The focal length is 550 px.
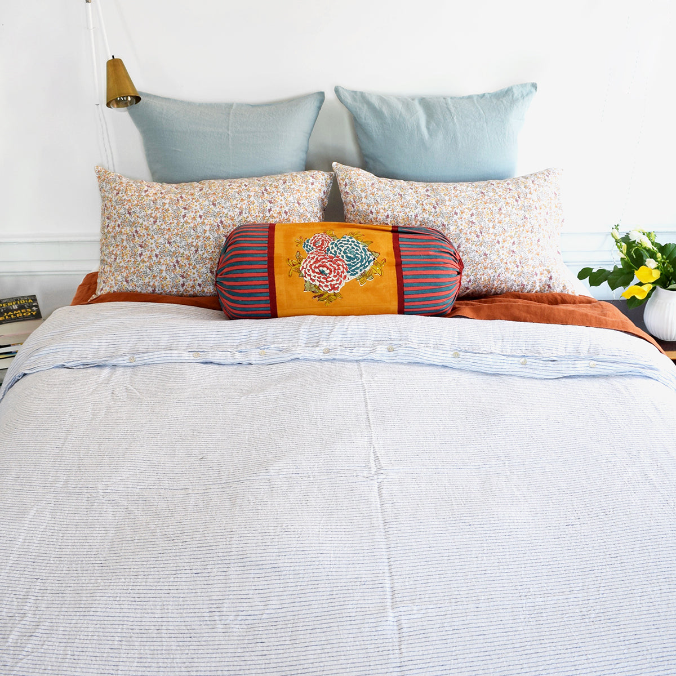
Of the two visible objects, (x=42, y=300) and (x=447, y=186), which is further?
(x=42, y=300)

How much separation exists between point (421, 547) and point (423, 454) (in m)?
0.19

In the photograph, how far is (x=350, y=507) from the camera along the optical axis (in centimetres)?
84

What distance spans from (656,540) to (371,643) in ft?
1.48

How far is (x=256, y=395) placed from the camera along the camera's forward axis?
111 cm

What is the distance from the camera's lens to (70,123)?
2012 mm

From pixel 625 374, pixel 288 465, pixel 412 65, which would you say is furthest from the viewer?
pixel 412 65

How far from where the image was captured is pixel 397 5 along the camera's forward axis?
1.86m

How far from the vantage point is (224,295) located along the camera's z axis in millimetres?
1457

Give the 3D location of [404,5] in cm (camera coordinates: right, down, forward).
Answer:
(23, -114, 187)

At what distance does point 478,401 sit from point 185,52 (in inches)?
63.6

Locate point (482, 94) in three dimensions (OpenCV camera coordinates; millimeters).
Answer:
(496, -835, 1874)

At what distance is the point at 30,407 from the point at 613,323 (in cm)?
137

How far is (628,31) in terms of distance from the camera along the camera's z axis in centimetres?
192

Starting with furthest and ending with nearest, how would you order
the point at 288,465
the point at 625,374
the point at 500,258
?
the point at 500,258 → the point at 625,374 → the point at 288,465

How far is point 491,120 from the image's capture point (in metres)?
1.82

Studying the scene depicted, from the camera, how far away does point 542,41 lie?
76.0 inches

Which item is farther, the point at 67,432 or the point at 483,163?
the point at 483,163

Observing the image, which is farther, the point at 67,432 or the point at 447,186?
the point at 447,186

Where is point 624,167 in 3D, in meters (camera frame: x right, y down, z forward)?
(1.12, -0.67, 2.14)

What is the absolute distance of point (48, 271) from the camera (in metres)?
2.22

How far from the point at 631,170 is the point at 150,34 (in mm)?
1861

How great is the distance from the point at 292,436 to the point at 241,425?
0.11 meters
